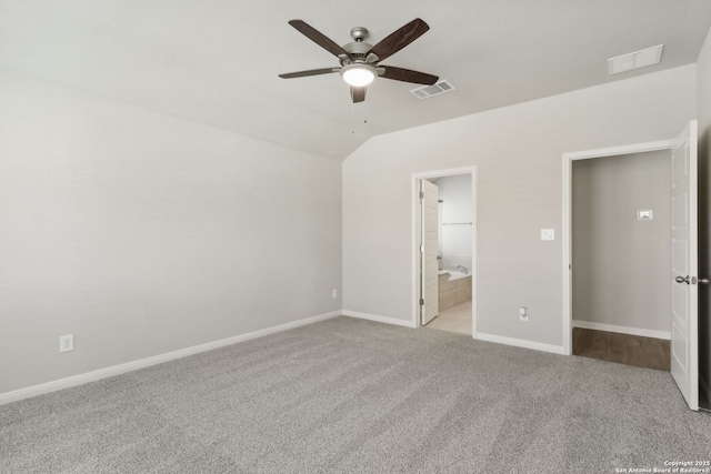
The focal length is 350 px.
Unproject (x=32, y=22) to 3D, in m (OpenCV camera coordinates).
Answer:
(-2.14, -1.42, 2.30)

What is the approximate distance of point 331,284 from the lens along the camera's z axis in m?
5.38

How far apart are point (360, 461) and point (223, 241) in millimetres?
2848

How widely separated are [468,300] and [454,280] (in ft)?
2.32

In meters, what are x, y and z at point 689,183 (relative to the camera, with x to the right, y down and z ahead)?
(2.35, -0.37, 2.44)

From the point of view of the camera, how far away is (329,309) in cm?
533

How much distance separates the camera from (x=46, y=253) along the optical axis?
2793mm

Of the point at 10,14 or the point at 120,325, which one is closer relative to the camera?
the point at 10,14

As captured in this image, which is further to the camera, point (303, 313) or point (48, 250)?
point (303, 313)

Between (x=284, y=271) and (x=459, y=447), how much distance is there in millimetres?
3184

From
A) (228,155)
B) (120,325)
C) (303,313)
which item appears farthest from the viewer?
(303,313)

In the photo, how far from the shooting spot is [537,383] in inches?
114

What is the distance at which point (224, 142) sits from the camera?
401 cm

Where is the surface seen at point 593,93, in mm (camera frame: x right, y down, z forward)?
(2372, -1426, 3453)

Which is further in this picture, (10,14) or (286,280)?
(286,280)

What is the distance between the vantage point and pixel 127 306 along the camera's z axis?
3.23 meters

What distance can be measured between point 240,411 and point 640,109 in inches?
170

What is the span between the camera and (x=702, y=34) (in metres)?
2.56

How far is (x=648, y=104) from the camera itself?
10.5 feet

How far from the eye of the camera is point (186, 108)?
3490 mm

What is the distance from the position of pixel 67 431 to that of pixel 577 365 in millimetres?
4094

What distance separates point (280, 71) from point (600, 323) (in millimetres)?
4970

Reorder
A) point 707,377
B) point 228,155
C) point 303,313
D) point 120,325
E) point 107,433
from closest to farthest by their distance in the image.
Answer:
1. point 107,433
2. point 707,377
3. point 120,325
4. point 228,155
5. point 303,313
